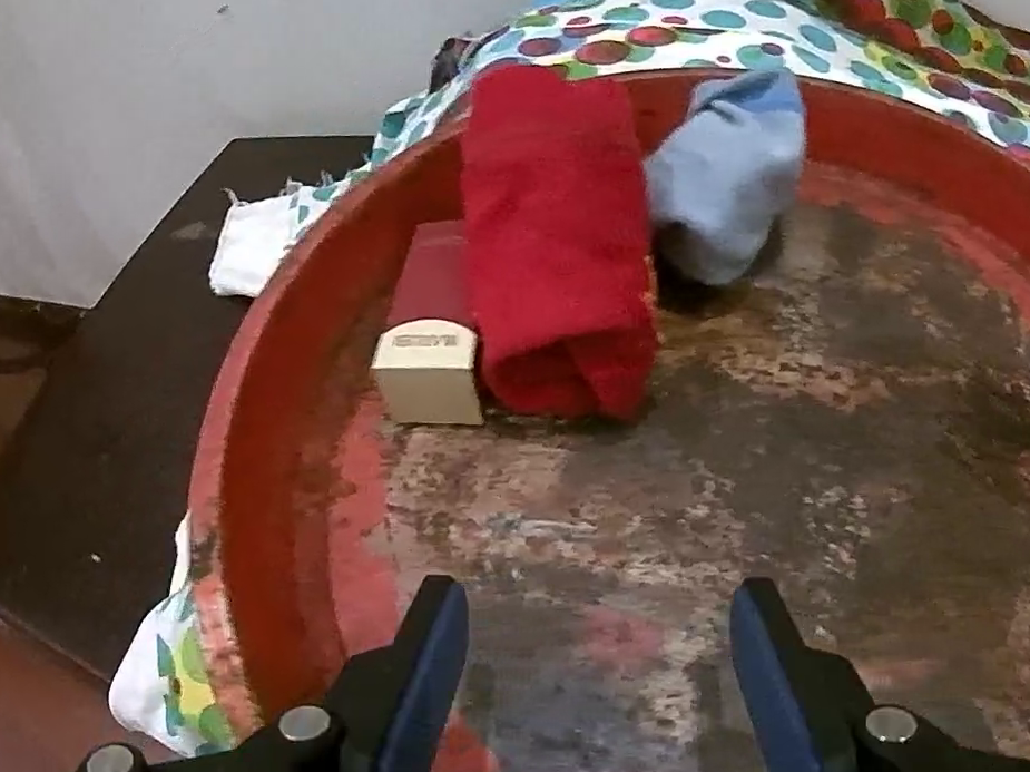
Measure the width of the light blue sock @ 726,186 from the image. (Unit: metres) About 0.047 metres.
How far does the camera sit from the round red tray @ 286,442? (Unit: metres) About 0.186 metres.
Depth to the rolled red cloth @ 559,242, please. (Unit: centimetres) About 17.3 centimetres.
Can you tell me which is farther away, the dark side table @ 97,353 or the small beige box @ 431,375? The dark side table.
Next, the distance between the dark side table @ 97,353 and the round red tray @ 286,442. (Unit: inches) About 15.0 inches.
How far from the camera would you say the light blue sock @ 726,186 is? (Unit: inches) About 7.9 inches.
